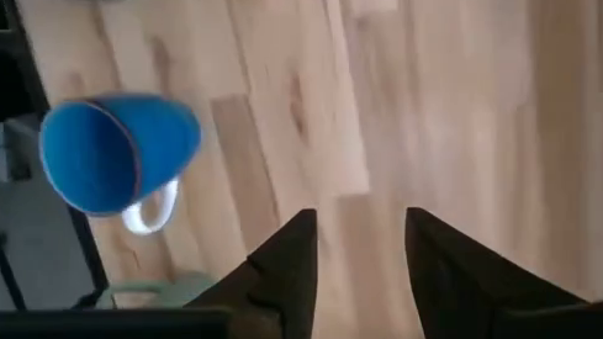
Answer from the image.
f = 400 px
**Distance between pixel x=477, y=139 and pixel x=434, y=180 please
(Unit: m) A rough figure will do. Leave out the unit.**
0.05

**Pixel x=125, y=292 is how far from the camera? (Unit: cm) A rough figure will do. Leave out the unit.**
46

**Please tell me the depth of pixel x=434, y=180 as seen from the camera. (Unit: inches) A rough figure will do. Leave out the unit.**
13

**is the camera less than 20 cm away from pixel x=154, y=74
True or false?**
False

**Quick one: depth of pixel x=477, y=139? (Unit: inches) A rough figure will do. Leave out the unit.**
12

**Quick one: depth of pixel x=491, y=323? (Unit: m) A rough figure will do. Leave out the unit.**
0.06

